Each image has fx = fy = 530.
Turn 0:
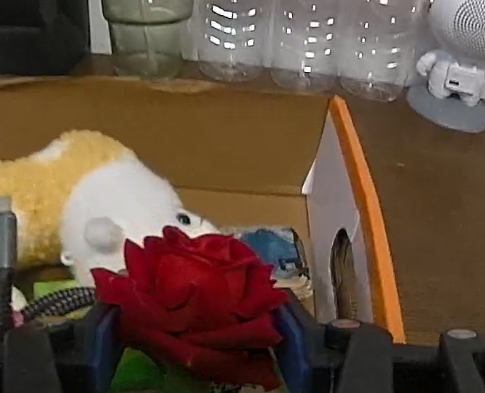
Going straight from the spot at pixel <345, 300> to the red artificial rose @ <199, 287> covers 11.1 centimeters.
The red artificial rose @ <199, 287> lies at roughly 12.1 centimeters from the camera.
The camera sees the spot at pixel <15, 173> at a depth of 23.3 centimeters.
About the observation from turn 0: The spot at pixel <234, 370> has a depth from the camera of 11.9 centimeters.
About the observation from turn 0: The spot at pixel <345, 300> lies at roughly 21.6 centimeters from the camera.
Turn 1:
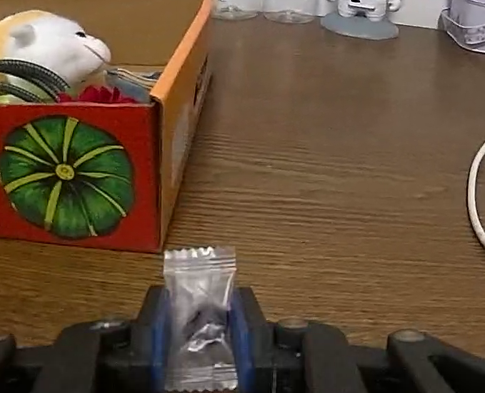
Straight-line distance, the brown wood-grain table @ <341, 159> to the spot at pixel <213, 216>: 9.2 centimeters.
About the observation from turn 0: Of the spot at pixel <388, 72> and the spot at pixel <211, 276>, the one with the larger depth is the spot at pixel <388, 72>.
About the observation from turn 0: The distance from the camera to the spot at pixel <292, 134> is 30.2 centimeters.
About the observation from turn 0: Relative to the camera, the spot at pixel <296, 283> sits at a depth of 23.7 centimeters.
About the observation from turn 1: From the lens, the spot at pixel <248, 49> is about 45.9 centimeters away.
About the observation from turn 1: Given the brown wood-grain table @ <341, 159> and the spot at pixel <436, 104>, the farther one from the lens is the spot at pixel <436, 104>.
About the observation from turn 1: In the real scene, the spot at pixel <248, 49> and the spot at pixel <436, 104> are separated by 17.3 centimeters, point to point.
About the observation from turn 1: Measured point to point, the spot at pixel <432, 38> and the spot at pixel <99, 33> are 34.4 centimeters apart.
